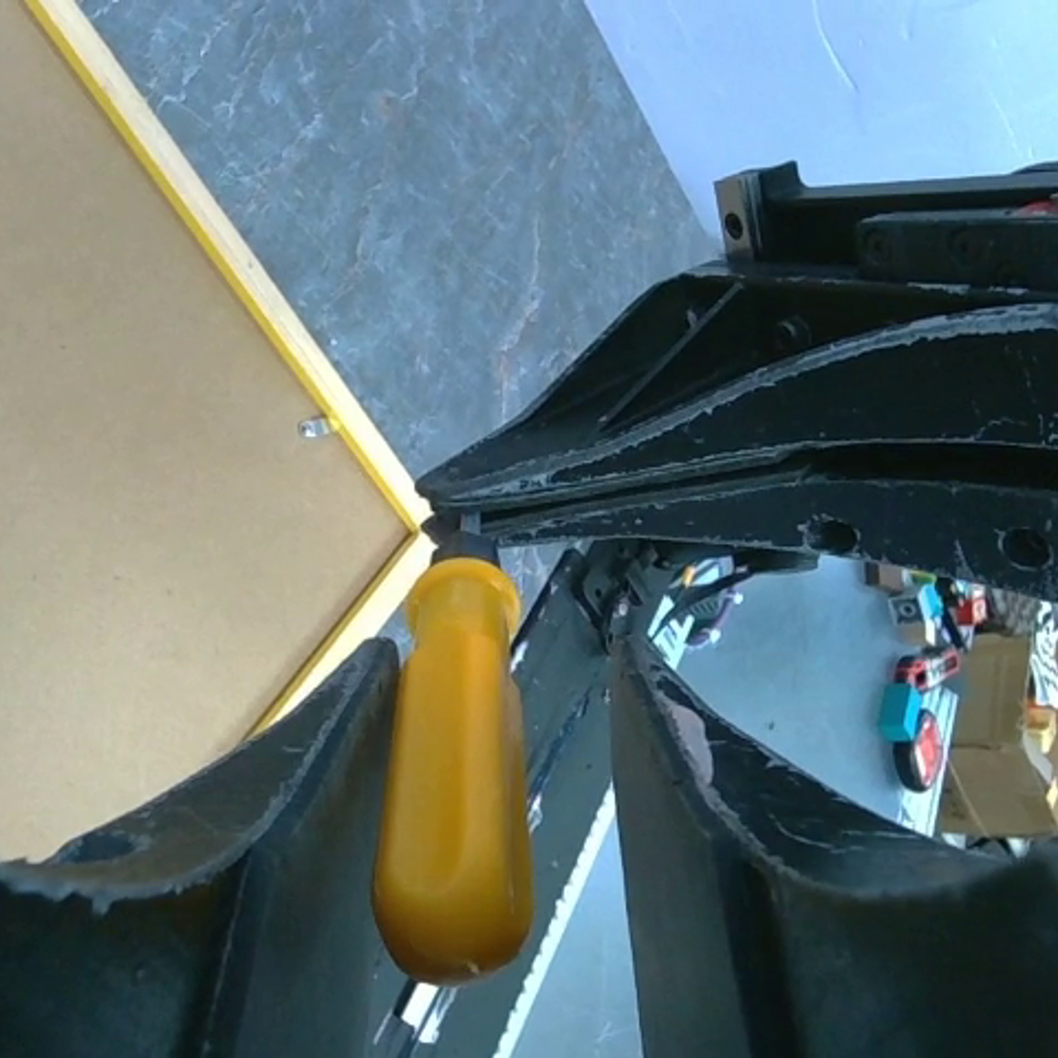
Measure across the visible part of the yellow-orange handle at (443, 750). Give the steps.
Physical size ≈ 1.7 cm
Edges: (391, 750), (525, 750)
Size in pixels = 525 - 391 = 134 px
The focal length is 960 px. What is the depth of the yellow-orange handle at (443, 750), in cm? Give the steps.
Distance from the camera = focal length × physical size / size in pixels = 960 × 1.7 / 134 = 12.2 cm
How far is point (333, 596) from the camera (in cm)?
45.1
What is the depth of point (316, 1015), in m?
0.08
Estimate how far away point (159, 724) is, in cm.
37.7
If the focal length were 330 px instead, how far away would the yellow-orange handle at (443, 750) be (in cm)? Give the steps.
Distance from the camera = focal length × physical size / size in pixels = 330 × 1.7 / 134 = 4.2 cm
